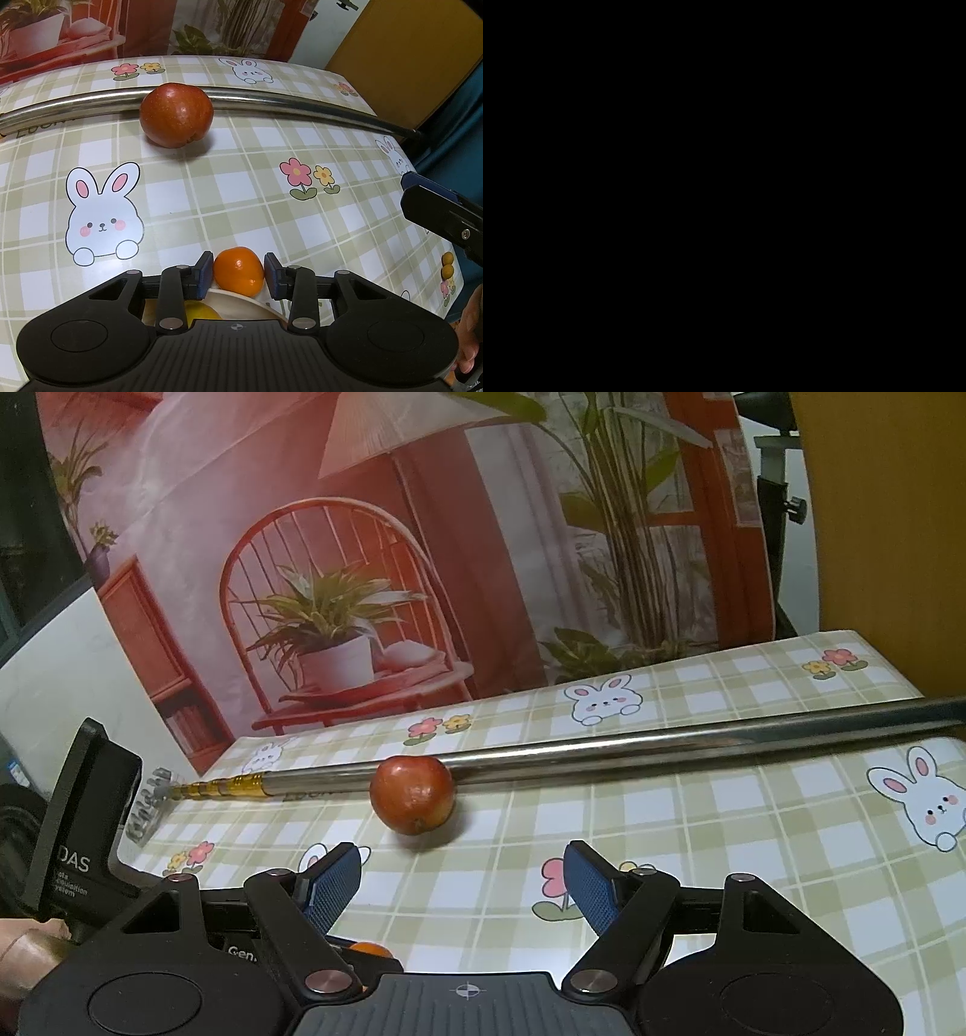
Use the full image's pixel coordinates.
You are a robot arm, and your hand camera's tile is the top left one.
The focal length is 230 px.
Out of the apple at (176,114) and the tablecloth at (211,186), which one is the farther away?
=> My answer is the tablecloth.
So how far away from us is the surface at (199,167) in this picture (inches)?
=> That's 8.0 in.
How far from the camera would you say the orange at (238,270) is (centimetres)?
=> I'd estimate 13.5 cm.
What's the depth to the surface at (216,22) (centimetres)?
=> Depth: 40.4 cm.
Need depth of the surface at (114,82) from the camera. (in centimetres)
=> 22.8 cm.
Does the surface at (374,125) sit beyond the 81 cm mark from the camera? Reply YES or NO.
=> NO
